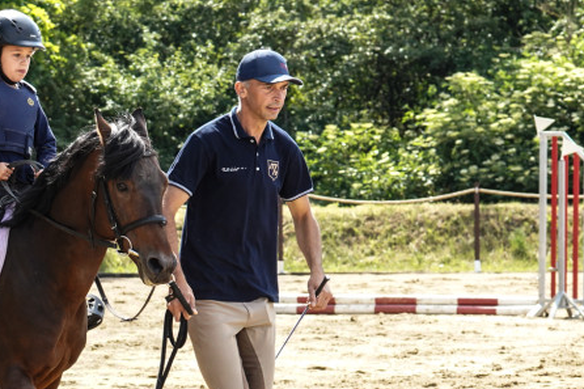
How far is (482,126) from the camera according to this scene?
3322 centimetres

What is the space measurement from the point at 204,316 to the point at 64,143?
103 ft

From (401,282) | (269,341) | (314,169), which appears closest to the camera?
(269,341)

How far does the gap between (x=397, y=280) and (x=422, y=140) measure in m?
8.72

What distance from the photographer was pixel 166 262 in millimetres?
6021

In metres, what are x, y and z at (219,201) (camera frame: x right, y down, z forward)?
(-0.33, 0.03, 6.41)

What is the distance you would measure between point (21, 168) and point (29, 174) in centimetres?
5

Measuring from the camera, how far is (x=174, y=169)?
637cm

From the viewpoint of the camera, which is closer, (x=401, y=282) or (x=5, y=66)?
(x=5, y=66)

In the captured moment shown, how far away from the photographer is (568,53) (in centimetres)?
3497

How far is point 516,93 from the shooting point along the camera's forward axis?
109 ft

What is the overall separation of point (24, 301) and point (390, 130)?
3052cm

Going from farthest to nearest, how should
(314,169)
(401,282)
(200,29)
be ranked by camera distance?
(200,29), (314,169), (401,282)

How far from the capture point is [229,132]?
21.4 ft

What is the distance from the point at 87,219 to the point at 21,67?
100 cm

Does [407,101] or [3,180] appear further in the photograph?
[407,101]

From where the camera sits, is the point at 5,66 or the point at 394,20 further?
the point at 394,20

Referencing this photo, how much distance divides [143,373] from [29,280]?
698cm

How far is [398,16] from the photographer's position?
129ft

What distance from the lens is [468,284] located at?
2479 cm

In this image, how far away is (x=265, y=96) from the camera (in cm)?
634

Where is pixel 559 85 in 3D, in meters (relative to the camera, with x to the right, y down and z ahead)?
(6.15, -2.50, 33.00)

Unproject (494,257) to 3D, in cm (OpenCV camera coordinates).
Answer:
(420, 131, 2970)
